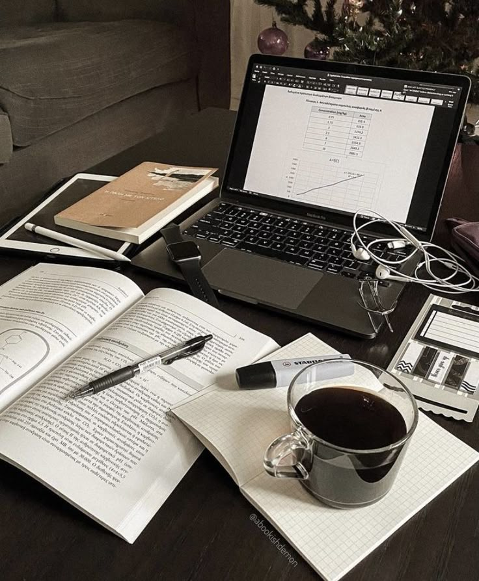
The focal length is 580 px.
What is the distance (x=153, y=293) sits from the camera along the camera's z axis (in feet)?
2.33

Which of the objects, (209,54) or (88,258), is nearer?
(88,258)

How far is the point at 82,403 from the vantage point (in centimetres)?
54

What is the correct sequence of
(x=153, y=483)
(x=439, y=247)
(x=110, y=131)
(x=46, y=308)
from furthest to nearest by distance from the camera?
(x=110, y=131) > (x=439, y=247) > (x=46, y=308) > (x=153, y=483)

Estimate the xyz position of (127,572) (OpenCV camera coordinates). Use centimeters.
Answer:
(-8, 21, 43)

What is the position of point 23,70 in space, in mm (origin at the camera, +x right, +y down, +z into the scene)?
(-626, -637, 1678)

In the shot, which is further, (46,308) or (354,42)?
(354,42)

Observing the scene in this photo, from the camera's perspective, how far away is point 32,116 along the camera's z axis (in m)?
1.70

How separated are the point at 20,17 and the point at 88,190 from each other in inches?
65.2

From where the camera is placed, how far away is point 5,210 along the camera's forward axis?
5.59 ft

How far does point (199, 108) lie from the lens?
7.99 ft

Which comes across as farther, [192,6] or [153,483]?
[192,6]

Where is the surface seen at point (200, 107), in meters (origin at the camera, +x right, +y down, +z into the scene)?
(-0.16, -0.77, 2.43)

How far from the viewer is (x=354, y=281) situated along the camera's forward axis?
2.41 ft

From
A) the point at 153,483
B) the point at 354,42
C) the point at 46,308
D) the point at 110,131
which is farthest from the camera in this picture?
the point at 110,131

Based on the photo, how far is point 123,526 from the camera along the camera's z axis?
453 millimetres

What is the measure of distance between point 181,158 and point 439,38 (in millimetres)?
688

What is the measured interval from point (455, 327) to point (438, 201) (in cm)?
21

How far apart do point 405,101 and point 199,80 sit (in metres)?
1.73

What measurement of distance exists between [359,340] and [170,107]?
1.86 metres

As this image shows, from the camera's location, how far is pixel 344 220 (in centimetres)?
84

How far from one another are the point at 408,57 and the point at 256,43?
1478mm

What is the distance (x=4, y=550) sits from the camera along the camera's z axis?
1.47 ft
